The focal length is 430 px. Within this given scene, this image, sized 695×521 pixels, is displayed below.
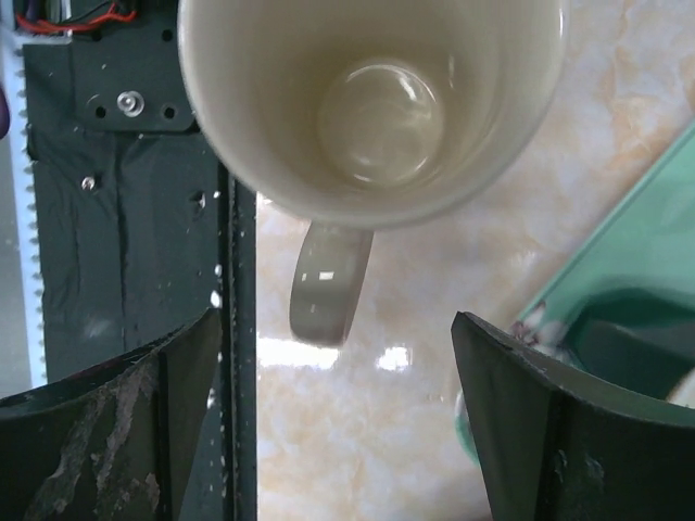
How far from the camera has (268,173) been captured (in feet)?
0.380

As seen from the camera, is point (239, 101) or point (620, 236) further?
point (620, 236)

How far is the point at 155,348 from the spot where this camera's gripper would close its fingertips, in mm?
62

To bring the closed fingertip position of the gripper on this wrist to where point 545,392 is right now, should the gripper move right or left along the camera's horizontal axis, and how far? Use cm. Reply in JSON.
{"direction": "right", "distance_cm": 4.3}

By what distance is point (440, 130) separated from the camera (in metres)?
0.230

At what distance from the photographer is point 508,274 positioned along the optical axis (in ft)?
0.786

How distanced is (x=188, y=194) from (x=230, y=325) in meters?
0.082

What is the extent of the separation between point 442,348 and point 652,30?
0.651 ft

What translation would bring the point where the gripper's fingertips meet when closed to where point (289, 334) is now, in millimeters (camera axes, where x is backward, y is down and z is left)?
(-109, 23, 31)

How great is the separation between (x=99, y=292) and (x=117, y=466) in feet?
0.679

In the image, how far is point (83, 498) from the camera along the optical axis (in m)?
0.071

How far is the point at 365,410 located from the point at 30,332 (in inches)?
8.57

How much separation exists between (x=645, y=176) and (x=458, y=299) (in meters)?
0.116

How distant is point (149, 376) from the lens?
0.094 metres

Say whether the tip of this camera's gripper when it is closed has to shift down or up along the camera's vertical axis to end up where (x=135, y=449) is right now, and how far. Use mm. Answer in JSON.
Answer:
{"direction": "down", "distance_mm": 19}

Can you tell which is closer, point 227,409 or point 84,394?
point 84,394

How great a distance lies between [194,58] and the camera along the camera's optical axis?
0.103 m

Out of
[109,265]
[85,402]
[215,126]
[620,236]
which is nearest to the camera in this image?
[85,402]

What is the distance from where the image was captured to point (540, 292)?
9.31 inches

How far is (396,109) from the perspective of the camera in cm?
23.1

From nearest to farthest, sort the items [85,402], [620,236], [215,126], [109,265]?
[85,402]
[215,126]
[620,236]
[109,265]

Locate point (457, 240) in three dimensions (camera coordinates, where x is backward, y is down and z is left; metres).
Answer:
(-0.239, -0.013, -0.062)

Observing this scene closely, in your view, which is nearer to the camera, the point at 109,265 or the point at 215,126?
the point at 215,126

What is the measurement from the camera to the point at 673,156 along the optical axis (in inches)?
8.61

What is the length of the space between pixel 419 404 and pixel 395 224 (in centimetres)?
18.1

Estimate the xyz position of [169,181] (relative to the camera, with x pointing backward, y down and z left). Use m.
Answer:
(-0.246, -0.048, 0.103)

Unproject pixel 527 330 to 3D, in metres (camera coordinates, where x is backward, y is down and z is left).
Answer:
(-0.240, 0.038, -0.102)
